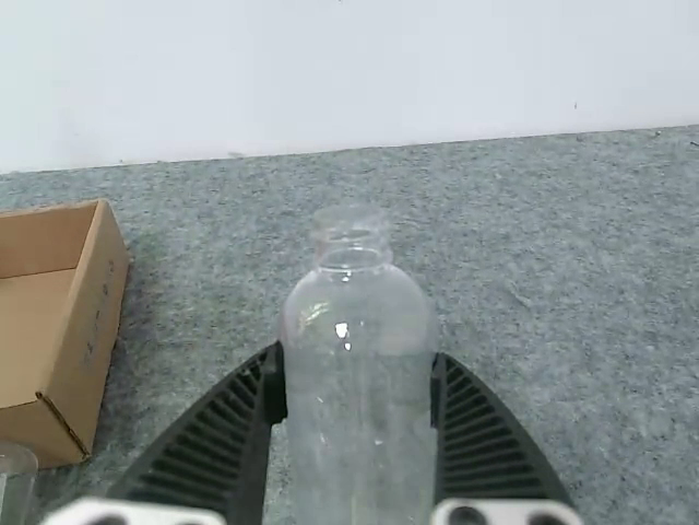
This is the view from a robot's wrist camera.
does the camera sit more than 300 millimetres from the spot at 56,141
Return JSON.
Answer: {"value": true}
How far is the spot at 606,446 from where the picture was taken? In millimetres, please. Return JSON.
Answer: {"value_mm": 247}
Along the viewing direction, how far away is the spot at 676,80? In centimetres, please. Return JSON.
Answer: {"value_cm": 47.3}
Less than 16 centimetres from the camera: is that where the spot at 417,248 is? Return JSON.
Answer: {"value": false}
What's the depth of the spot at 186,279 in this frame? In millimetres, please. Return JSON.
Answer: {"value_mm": 340}
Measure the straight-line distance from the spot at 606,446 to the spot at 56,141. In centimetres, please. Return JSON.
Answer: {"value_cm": 48.0}
